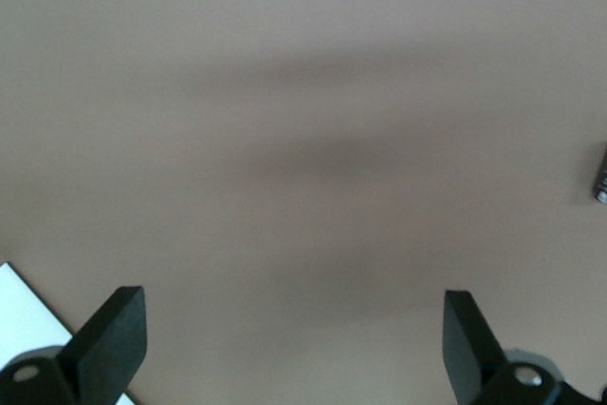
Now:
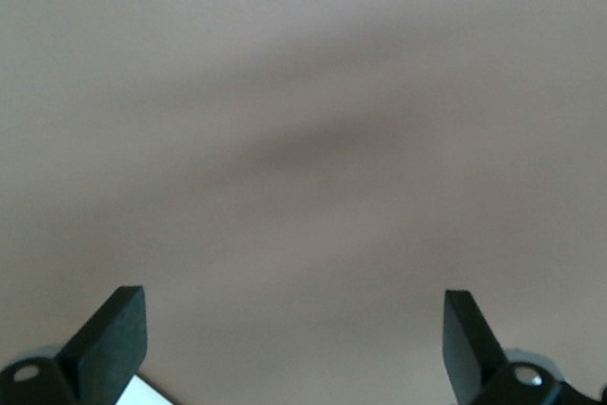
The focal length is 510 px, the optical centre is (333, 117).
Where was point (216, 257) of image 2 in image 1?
[140, 210]
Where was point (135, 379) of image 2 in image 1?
[47, 311]
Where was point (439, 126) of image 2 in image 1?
[363, 126]
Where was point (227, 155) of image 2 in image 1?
[165, 118]
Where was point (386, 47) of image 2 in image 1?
[325, 45]
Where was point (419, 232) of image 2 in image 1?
[331, 220]
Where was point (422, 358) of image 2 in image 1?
[317, 338]
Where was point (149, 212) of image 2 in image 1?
[84, 157]
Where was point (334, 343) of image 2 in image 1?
[237, 310]
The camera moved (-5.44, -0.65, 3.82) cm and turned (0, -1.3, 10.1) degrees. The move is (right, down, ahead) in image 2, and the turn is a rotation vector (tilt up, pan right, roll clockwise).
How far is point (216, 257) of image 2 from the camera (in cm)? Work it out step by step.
Match in image 1: (140, 210)
Lens distortion: small
Without the rotation = (140, 210) rotated by (0, 1.3, -10.1) degrees = (172, 240)
Disparity in x = 172 - 216 = -44 px
Pixels from centre = 172 - 333 = -161 px
Depth = (focal length · move right - pixels from centre · move ahead) / disparity = (510 · (-5.44) - (-161) · 3.82) / (-44) = (-2774.4 - (-615.02)) / (-44) = -2159.38 / (-44) = 49.1 cm
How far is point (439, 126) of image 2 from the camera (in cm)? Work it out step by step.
Match in image 1: (363, 126)
Lens distortion: small
Without the rotation = (363, 126) rotated by (0, 1.3, -10.1) degrees = (376, 120)
Disparity in x = 376 - 439 = -63 px
Pixels from centre = 376 - 333 = 43 px
Depth = (focal length · move right - pixels from centre · move ahead) / disparity = (510 · (-5.44) - 43 · 3.82) / (-63) = (-2774.4 - 164.26) / (-63) = -2938.66 / (-63) = 46.6 cm
